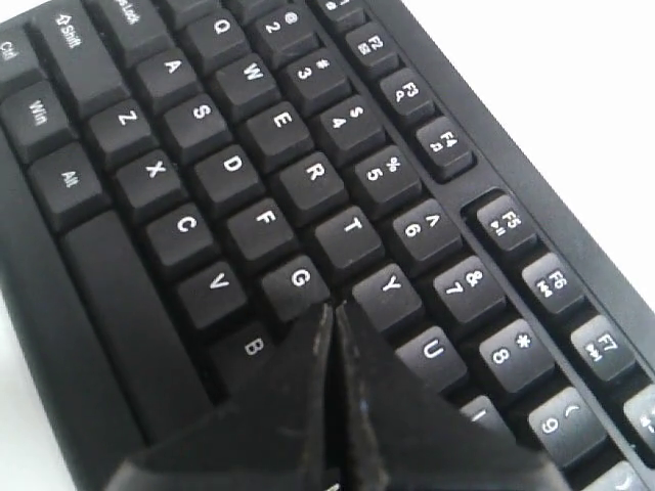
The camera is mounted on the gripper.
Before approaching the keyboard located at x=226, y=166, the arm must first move 3cm left and 4cm up.
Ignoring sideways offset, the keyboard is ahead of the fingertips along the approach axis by 4cm.
